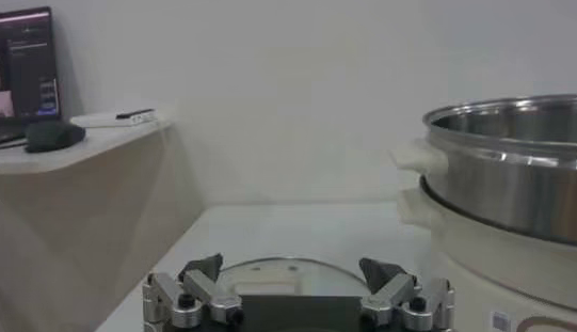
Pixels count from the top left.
Where in the image do you see the steamer, and how far from the camera (in mm)? Answer "can't see it" if you can't see it.
Answer: (533, 170), 264 millimeters
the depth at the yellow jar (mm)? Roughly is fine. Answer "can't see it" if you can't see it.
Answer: can't see it
Work out how far the cover is from the camera's viewpoint. Answer in mm. Roughly is fine. Answer "can't see it" if you can't see it.
Answer: The cover sits about 514 millimeters away.
What's the depth of pixel (497, 88) in this frame (mm)? Roughly is fine.
Answer: 659 millimeters or so.
